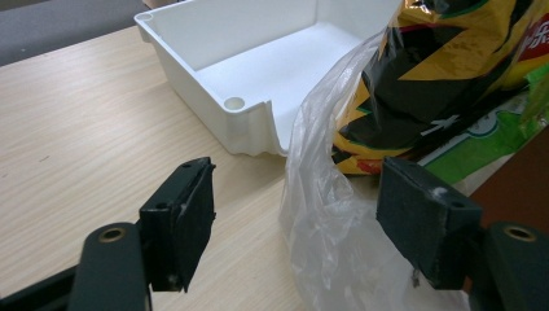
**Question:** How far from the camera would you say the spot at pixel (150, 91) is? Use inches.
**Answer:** roughly 13.5 inches

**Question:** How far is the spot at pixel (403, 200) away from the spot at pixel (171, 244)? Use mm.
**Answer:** roughly 66 millimeters

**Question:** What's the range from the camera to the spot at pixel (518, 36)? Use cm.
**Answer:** roughly 12.1 centimeters

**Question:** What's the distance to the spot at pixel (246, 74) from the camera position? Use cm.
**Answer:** roughly 36.4 centimeters

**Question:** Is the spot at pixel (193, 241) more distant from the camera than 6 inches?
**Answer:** no

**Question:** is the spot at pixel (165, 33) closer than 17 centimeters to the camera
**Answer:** no

